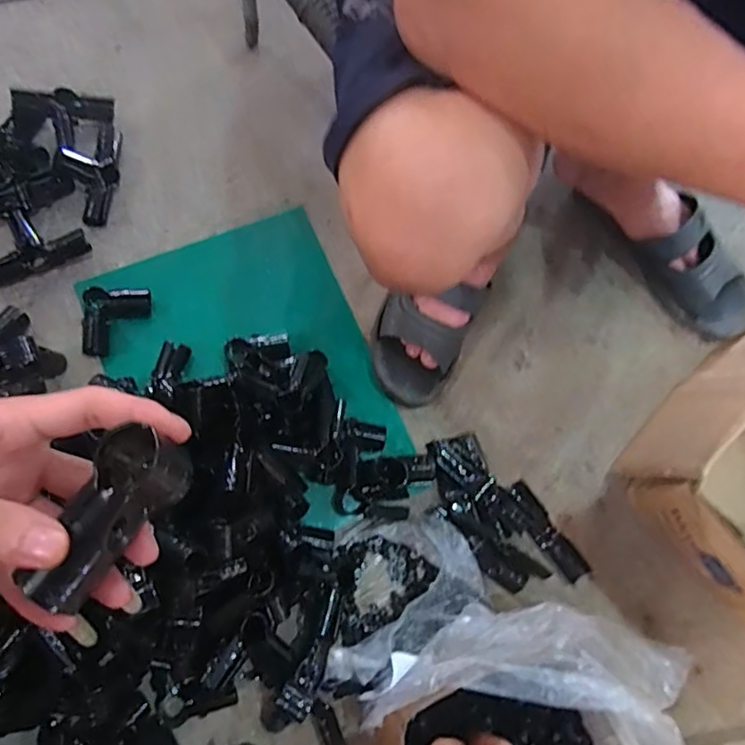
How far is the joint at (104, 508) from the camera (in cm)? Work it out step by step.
Edges: (160, 437), (49, 613)
Physical size ≈ 8.9 cm
Size in the image = √((160 - 49)² + (613 - 437)²) = 208 px
Focal length ≈ 580 px
Depth = focal length × physical size / size in the image = 580 × 8.9 / 208 = 24.8 cm
